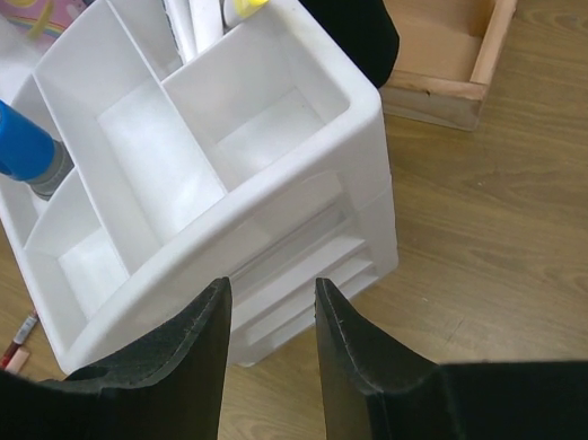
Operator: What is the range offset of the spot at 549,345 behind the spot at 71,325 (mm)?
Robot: 143 mm.
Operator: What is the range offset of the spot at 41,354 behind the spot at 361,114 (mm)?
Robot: 303 mm.
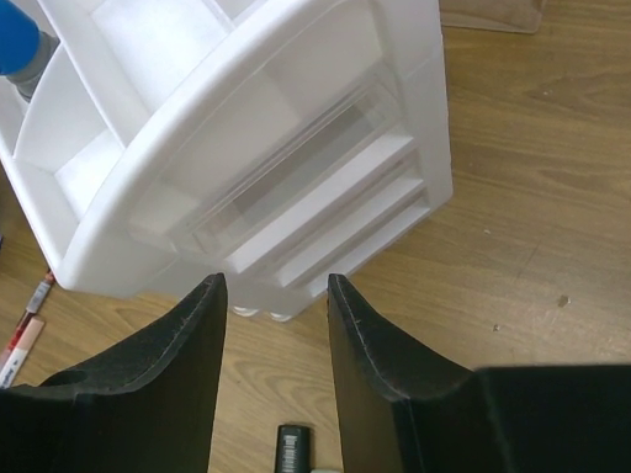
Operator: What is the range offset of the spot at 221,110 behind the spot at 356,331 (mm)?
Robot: 50 mm.
